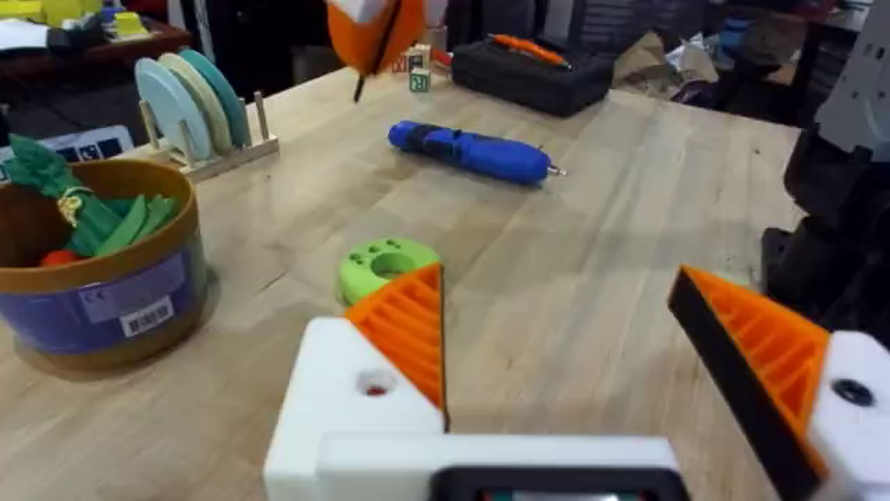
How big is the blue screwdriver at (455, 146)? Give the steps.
Actual span ≈ 22.4 cm
Endpoints: (389, 130), (563, 174)
Apparent span = sqrt((563 - 389)^2 + (174 - 130)^2) = 179 px
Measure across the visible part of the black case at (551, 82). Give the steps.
Actual span ≈ 26.6 cm
Endpoints: (452, 70), (608, 89)
Apparent span = sqrt((608 - 452)^2 + (89 - 70)^2) = 157 px
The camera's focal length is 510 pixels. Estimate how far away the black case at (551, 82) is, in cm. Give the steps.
Distance = focal length * actual span / apparent span = 510 * 26.6 / 157 = 86.4 cm
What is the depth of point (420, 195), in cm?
56.7
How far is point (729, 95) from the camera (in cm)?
159.7
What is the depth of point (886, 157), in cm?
33.3
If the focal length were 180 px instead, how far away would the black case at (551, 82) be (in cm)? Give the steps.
Distance = focal length * actual span / apparent span = 180 * 26.6 / 157 = 30.5 cm
